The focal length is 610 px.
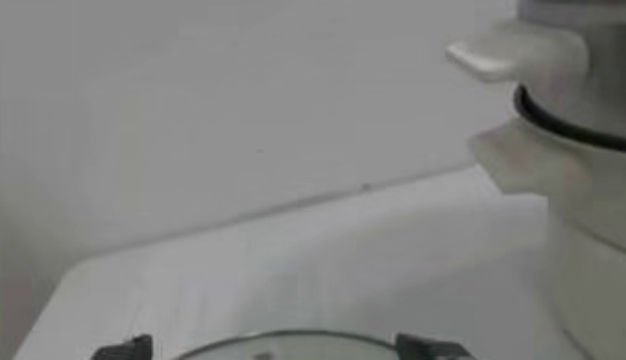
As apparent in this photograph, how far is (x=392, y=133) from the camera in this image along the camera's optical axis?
0.681 metres

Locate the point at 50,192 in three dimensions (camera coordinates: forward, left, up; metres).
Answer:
(0.674, 0.304, -0.014)

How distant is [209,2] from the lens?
0.618 meters

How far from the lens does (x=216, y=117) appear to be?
0.660 m

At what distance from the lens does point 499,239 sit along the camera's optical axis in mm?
530

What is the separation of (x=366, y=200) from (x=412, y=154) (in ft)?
0.241

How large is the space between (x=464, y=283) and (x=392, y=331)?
0.249 feet

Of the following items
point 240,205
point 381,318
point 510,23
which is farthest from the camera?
point 240,205

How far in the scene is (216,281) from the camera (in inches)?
22.70

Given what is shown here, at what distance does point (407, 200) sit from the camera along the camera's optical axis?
650 mm

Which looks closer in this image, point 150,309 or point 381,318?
point 381,318

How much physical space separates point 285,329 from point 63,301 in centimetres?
28.1

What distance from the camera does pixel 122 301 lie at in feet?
1.901

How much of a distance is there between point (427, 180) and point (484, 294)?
0.796 ft

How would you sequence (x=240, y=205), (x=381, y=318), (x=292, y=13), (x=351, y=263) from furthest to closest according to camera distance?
(x=240, y=205) → (x=292, y=13) → (x=351, y=263) → (x=381, y=318)

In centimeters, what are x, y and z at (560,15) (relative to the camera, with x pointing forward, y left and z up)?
(30.0, -11.3, 7.5)

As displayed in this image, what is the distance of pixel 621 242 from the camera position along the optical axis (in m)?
0.307

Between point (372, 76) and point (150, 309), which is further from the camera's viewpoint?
point (372, 76)

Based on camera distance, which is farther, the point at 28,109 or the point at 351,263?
the point at 28,109

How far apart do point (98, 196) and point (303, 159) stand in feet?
0.784

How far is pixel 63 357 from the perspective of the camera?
507mm

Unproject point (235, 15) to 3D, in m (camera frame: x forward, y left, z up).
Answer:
(0.625, 0.081, 0.167)

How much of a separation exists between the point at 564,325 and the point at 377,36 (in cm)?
36.0
